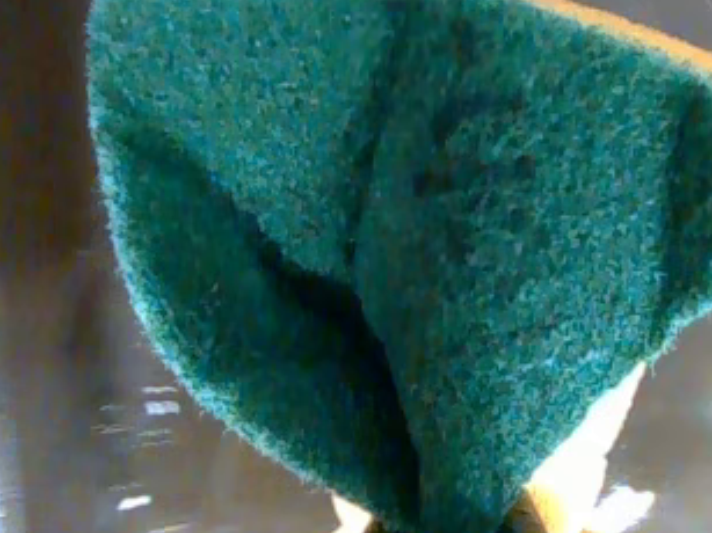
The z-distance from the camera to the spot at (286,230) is 8.5cm.
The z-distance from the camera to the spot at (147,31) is 8.1cm.
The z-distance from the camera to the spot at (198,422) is 12.6cm.
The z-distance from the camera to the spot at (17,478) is 12.7cm.
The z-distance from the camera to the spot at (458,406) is 7.4cm.
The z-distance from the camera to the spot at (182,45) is 8.1cm.
